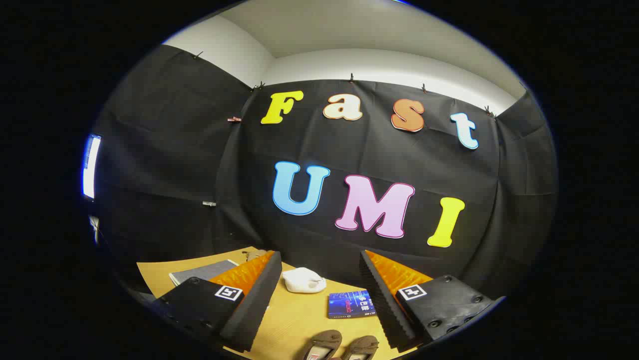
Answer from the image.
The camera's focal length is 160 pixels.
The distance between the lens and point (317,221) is 840 millimetres.
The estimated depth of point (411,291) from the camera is 61 millimetres.
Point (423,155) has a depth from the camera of 713 millimetres.
